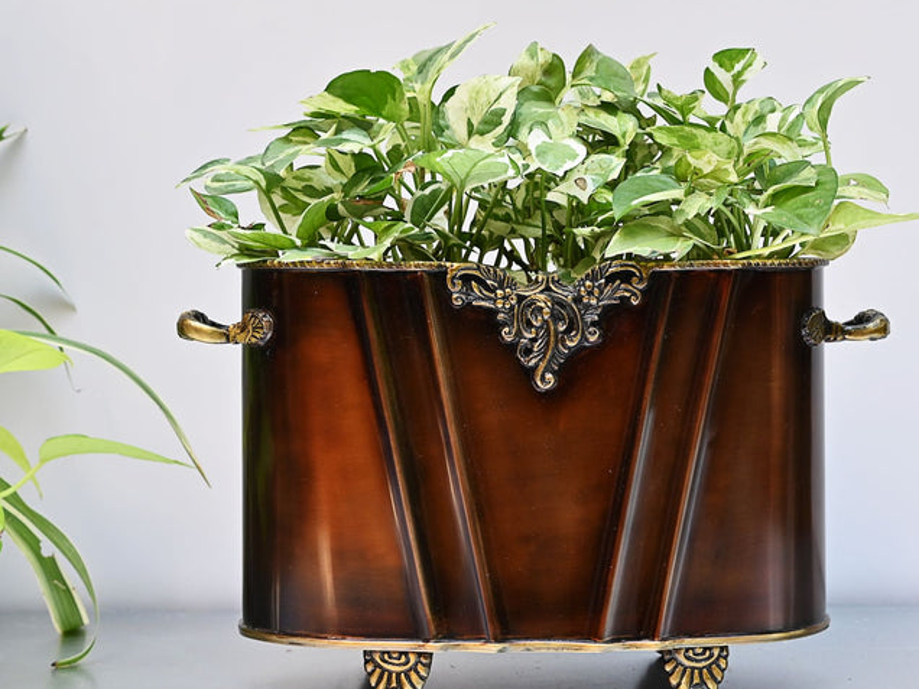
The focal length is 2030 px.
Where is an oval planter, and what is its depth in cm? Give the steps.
Position in the image: (532, 462)
Edges: (249, 457), (821, 462)
Span in the image = sqrt((821 - 249)**2 + (462 - 457)**2) = 572 px
Actual span ~ 29.2 cm
Distance from the camera = focal length * actual span / span in the image = 2030 * 29.2 / 572 = 103.6 cm
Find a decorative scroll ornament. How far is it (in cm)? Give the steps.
Position in the image: (546, 309)
Edges: (454, 305), (637, 304)
Span in the image = sqrt((637 - 454)**2 + (305 - 304)**2) = 183 px
Actual span ~ 9.2 cm
Distance from the camera = focal length * actual span / span in the image = 2030 * 9.2 / 183 = 102.1 cm
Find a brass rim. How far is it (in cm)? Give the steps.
Position in the image: (520, 643)
Edges: (243, 634), (828, 621)
Span in the image = sqrt((828 - 243)**2 + (634 - 621)**2) = 585 px
Actual span ~ 30.4 cm
Distance from the camera = focal length * actual span / span in the image = 2030 * 30.4 / 585 = 105.5 cm
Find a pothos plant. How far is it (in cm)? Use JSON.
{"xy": [544, 172], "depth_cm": 104.0}
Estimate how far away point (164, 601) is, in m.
1.335
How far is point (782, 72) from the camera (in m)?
1.320
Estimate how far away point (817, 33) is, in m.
1.318
